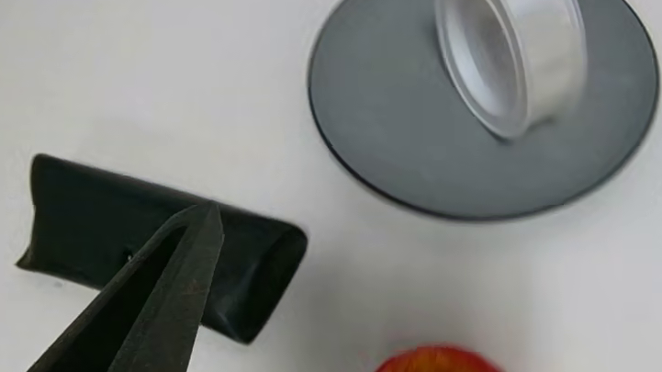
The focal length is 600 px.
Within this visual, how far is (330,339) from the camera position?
0.340m

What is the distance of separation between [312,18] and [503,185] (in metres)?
0.212

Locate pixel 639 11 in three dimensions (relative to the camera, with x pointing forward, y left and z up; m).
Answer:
(0.452, -0.237, 0.134)

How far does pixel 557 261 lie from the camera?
35.0 cm

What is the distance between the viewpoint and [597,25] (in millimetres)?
427

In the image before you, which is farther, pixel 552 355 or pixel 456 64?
pixel 456 64

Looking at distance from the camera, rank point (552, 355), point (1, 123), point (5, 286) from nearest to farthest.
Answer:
point (552, 355)
point (5, 286)
point (1, 123)

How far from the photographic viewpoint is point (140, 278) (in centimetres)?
10.4

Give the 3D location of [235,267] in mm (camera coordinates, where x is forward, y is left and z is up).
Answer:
(336, 52, -46)

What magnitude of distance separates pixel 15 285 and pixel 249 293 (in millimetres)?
158

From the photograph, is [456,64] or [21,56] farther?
[21,56]

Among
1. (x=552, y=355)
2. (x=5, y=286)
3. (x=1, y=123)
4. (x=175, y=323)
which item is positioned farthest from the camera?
(x=1, y=123)

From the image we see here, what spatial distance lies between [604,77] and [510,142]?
0.274 feet

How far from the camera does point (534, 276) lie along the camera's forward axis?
0.346 metres

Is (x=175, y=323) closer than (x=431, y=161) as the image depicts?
Yes

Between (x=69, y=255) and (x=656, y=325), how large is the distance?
34.5 cm

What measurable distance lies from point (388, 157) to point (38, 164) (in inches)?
8.51

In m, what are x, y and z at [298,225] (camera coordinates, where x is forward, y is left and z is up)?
(0.385, 0.020, -0.026)

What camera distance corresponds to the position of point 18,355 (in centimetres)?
36.1

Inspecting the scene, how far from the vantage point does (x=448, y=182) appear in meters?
0.379

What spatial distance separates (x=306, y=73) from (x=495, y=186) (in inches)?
6.67

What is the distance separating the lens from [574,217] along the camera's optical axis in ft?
1.199

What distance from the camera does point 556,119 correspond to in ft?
1.296
